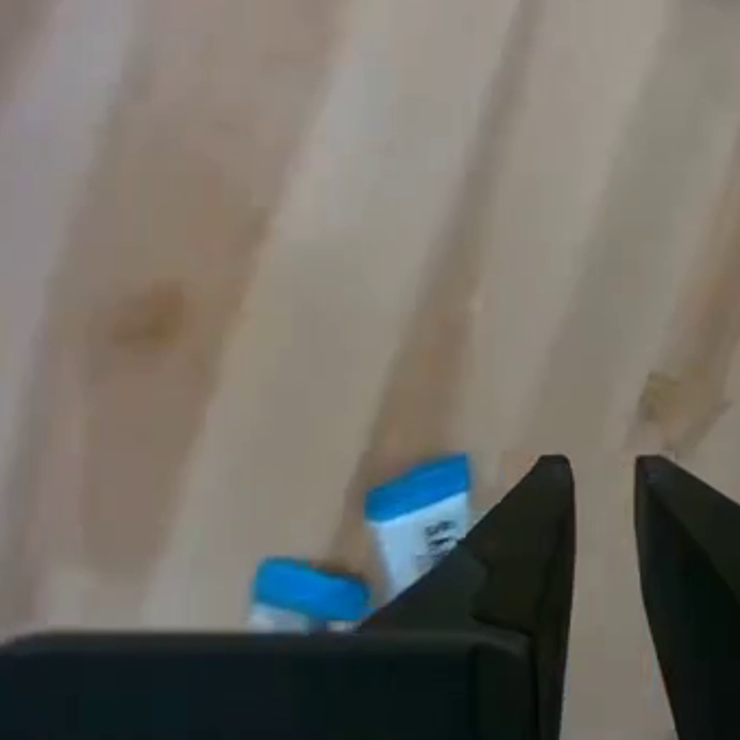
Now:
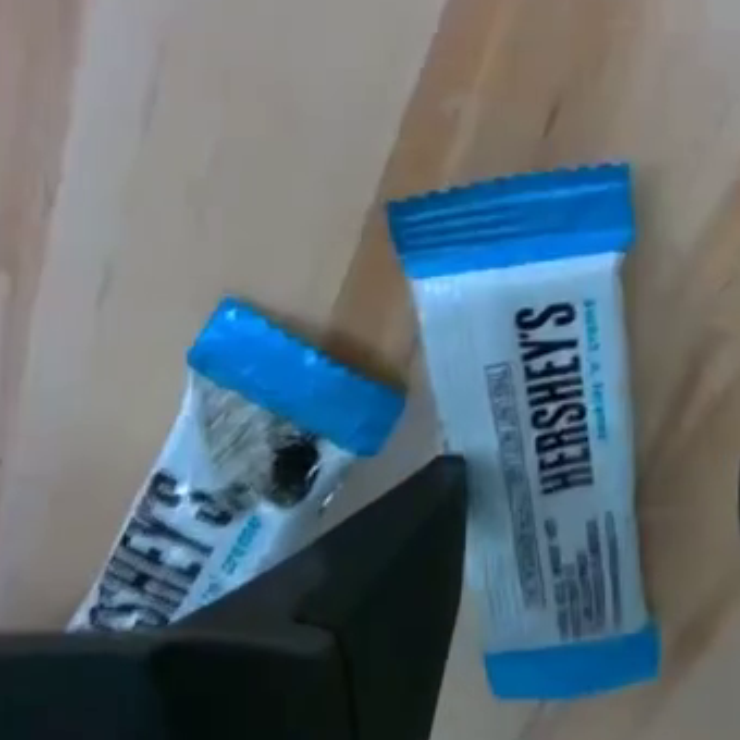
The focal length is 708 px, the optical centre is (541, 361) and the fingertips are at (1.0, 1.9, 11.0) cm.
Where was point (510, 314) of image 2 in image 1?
[422, 530]
